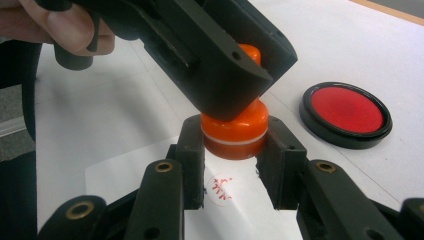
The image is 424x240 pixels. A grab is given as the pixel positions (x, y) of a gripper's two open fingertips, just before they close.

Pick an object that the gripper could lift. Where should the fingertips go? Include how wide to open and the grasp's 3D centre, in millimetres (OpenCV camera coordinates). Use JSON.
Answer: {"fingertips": [[292, 93], [399, 145]], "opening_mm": 90, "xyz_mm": [111, -3, 185]}

